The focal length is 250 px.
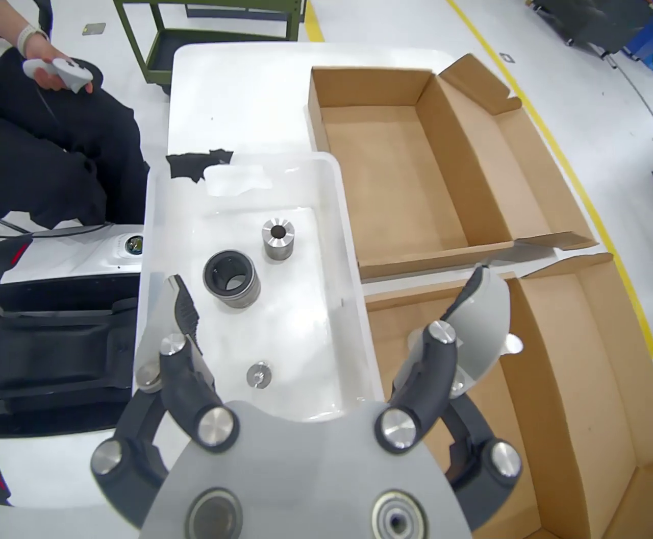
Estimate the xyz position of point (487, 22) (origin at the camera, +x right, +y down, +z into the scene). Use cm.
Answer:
(133.7, -185.9, 170.2)

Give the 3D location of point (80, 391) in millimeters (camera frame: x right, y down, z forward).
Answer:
(-524, 292, 498)

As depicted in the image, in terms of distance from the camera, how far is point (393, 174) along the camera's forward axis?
0.386 meters

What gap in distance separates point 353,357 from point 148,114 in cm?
140.0

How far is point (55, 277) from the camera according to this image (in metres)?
0.488

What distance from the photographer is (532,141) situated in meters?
0.437

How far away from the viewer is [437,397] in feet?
0.222

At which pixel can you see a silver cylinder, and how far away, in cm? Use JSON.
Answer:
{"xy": [278, 238], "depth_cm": 29.4}

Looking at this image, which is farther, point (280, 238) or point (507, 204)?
point (507, 204)

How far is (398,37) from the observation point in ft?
4.798

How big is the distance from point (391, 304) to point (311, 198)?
17.6 cm

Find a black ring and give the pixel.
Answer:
(230,278)

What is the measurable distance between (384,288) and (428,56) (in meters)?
0.541

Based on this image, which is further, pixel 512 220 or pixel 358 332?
pixel 512 220

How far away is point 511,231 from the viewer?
0.978 feet

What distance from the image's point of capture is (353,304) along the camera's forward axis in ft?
0.753

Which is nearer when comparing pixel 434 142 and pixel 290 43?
pixel 434 142

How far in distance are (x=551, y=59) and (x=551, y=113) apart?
2.516ft

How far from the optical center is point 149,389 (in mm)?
79

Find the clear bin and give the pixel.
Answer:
[348, 240]
